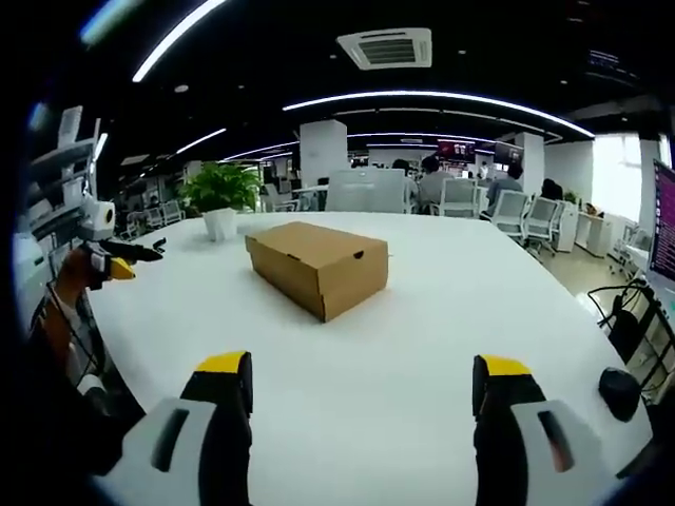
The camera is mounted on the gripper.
quick q: the surface at (325, 169) under 9.8 m from the cam?
yes
What distance separates the surface at (442, 152) from the camera, in metres? Answer in a sentence.
The surface at (442, 152) appears at a camera distance of 3.14 m.
what is distance of the surface at (336, 208) to the camera
Use metres. Answer in a sentence.
The z-distance from the camera to the surface at (336, 208) is 1.27 m.
Which is the more distant of the surface at (257, 376) and the surface at (339, 307)? Answer in a sentence.
Of the surface at (257, 376) and the surface at (339, 307), the more distant from the viewpoint is the surface at (339, 307).
